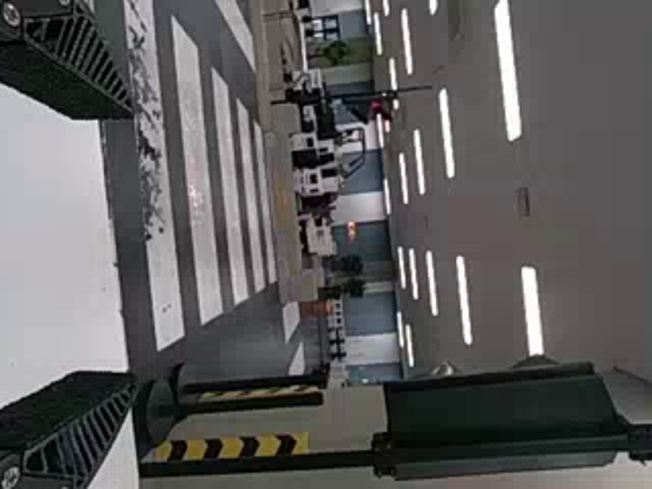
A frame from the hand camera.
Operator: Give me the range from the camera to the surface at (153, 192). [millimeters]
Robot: 2522
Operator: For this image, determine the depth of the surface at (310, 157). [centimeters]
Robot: 925.4
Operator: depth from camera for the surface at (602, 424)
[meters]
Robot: 1.448
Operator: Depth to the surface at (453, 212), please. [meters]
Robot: 6.566
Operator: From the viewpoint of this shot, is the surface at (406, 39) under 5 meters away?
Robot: Nope
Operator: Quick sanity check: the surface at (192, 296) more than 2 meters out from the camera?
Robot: Yep
